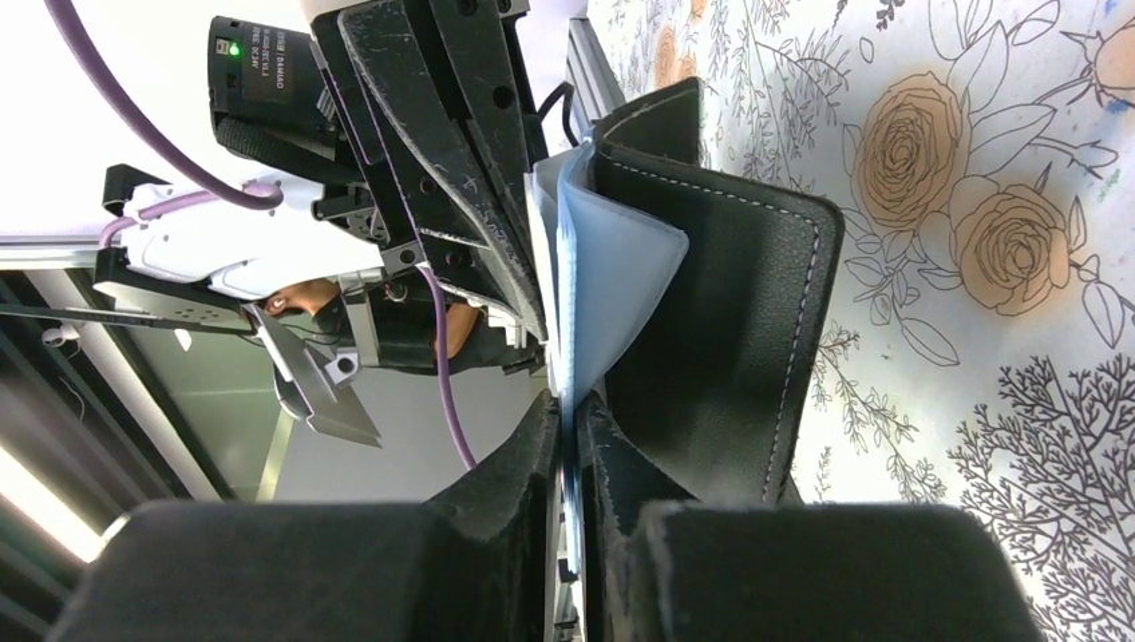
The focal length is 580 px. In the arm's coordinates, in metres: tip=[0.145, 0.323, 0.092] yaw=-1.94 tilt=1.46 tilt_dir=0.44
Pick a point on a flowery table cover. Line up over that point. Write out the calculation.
Flowery table cover: at (932, 110)
Where the gripper would land: (878, 384)
Error right in the picture: about 0.014 m
Error up in the picture: about 0.071 m
Picture right, in the arm's axes = (cos(yaw), sin(yaw)) = (cos(-1.94), sin(-1.94)) = (-0.361, -0.933)
Picture up, in the arm's axes = (-sin(yaw), cos(yaw)) = (0.933, -0.361)
Move = error right * picture right + error up * picture up = 0.014 * (-0.361, -0.933) + 0.071 * (0.933, -0.361) = (0.061, -0.039) m
New position = tip + move = (0.145, 0.323) + (0.061, -0.039) = (0.206, 0.284) m
Length of the move = sqrt(0.061^2 + (-0.039)^2) = 0.072 m
Lined up to begin with (within 0.02 m)? 0.072 >= 0.02, so no
